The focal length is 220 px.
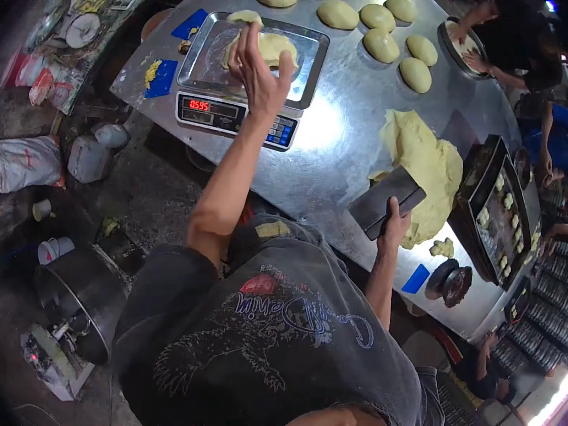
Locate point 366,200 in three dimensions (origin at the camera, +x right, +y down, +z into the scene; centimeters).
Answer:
(21.1, -3.2, 52.9)

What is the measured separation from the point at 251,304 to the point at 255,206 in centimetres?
42.2

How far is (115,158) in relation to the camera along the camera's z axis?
4.185ft

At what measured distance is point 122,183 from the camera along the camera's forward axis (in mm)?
1295

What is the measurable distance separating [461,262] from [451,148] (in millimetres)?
559

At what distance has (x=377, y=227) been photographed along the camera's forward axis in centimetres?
51.9

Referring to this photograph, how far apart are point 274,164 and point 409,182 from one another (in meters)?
0.37

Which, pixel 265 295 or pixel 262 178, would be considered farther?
pixel 262 178

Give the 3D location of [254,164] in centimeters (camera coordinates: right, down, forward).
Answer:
(-5.1, -8.4, 36.5)

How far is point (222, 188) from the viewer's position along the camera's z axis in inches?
13.23

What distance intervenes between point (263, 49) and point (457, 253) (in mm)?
1061

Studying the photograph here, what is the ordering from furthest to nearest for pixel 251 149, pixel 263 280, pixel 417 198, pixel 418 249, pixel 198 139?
1. pixel 418 249
2. pixel 198 139
3. pixel 417 198
4. pixel 251 149
5. pixel 263 280

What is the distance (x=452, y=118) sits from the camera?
0.60 meters

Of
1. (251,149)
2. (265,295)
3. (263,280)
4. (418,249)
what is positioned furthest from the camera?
(418,249)

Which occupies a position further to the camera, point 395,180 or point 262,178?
point 262,178

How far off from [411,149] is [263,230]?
1.592 ft

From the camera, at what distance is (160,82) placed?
49.3 centimetres

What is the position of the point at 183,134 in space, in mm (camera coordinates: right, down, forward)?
(-285, -223, 542)

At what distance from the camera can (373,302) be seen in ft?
1.40

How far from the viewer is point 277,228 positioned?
47.5 cm

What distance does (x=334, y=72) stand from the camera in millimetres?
537

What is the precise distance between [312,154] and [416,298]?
29.10 inches

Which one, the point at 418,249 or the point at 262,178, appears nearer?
the point at 262,178
